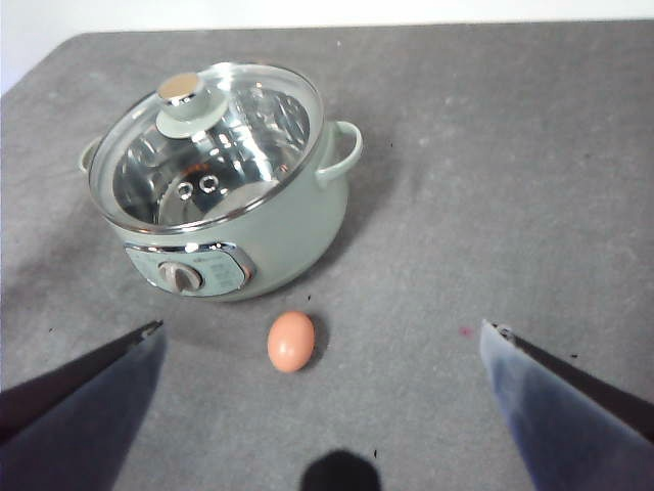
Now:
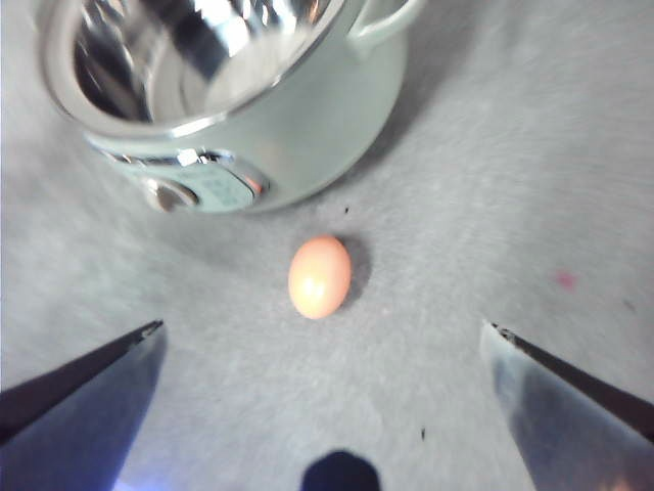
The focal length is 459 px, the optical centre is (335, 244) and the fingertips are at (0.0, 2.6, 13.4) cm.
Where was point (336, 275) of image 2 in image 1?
[304, 338]
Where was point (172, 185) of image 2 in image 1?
[186, 268]
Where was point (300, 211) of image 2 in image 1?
[274, 300]
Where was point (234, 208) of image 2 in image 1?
[228, 290]
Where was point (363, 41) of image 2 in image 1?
[324, 176]
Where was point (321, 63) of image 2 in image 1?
[298, 187]
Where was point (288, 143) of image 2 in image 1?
[273, 240]
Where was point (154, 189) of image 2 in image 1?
[172, 272]
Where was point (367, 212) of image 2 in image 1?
[324, 298]
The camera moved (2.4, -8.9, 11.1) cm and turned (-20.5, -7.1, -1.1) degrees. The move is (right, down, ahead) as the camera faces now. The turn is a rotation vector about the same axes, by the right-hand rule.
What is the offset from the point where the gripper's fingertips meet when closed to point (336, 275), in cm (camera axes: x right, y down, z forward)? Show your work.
In image 1: (304, 338)
Lens distortion: small
Without the rotation = (304, 338) rotated by (20.5, 7.1, 1.1) degrees = (361, 172)
Shift in y = 172 − 275 = -103 px
Pixels from centre = 172 − 244 = -72 px
Depth = (focal length × move down − pixels from centre × move ahead) ÷ shift = (459 × (-8.9) − (-72) × 11.1) ÷ (-103) = (-4085.1 − (-799.2)) ÷ (-103) = -3285.9 ÷ (-103) = 31.9 cm
Right of the camera = (x − centre x) × depth ÷ focal length = (336 − 335) × 31.9 ÷ 459 = 0.1 cm
Down from the camera = (y − centre y) × depth ÷ focal length = (275 − 244) × 31.9 ÷ 459 = 2.2 cm
Offset = (right, down, depth) − fingertips = (0.1, 2.2, 31.9) − (0.0, 2.6, 13.4) = (0.1, -0.4, 18.5) cm
Would closing now pinch that exact spot? no
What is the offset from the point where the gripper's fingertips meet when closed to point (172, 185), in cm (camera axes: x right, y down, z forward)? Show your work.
In image 1: (186, 268)
Lens distortion: small
Without the rotation = (186, 268) rotated by (20.5, 7.1, 1.1) degrees = (243, 99)
Shift in y = 99 − 185 = -86 px
Pixels from centre = 99 − 244 = -145 px
Depth = (focal length × move down − pixels from centre × move ahead) ÷ shift = (459 × (-8.9) − (-145) × 11.1) ÷ (-86) = (-4085.1 − (-1609.5)) ÷ (-86) = -2475.6 ÷ (-86) = 28.8 cm
Right of the camera = (x − centre x) × depth ÷ focal length = (172 − 335) × 28.8 ÷ 459 = -10.2 cm
Down from the camera = (y − centre y) × depth ÷ focal length = (185 − 244) × 28.8 ÷ 459 = -3.7 cm
Offset = (right, down, depth) − fingertips = (-10.2, -3.7, 28.8) − (0.0, 2.6, 13.4) = (-10.2, -6.3, 15.4) cm
Would closing now pinch that exact spot? no
